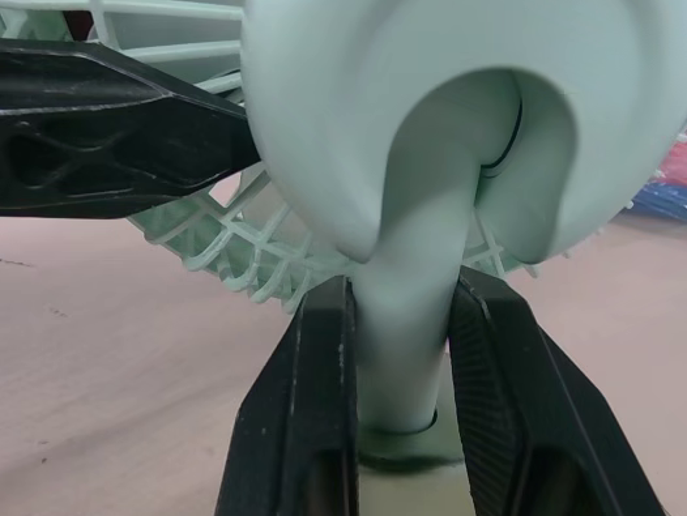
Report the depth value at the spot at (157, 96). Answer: ~72 mm
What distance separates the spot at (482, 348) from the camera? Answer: ~69 mm
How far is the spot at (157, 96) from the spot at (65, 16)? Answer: ~23 mm
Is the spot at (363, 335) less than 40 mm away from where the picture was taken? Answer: No
